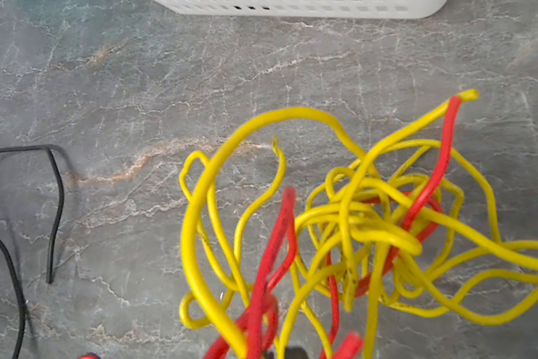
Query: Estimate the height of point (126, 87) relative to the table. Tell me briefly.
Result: Measured up from the table, point (126, 87) is at 0.000 m.
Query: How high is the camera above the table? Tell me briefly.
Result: The camera is 0.203 m above the table.
